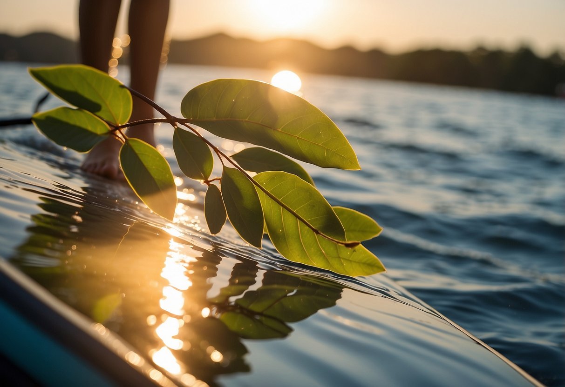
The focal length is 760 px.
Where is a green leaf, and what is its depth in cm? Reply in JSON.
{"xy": [268, 121], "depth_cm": 52.8}
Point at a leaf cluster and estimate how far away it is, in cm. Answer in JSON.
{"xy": [235, 186], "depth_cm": 56.2}
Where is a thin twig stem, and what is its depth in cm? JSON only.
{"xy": [268, 194], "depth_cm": 55.9}
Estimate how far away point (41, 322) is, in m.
0.394
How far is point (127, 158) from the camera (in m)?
0.552
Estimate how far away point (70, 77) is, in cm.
50.5
